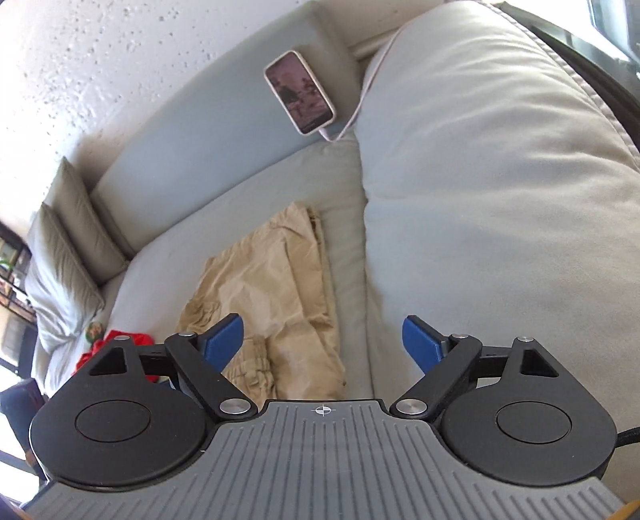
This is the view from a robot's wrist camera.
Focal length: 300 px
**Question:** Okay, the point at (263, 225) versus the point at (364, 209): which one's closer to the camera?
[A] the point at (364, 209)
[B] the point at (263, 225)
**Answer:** [A]

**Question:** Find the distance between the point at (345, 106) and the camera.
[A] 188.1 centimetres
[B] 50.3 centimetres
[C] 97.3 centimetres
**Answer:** [B]

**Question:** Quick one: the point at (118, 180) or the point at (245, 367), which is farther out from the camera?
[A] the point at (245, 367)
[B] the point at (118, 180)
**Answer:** [B]

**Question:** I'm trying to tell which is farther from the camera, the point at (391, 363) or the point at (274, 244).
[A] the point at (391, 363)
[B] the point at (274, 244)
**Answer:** [B]

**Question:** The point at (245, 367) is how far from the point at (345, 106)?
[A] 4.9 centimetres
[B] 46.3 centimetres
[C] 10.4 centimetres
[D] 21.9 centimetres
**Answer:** [B]

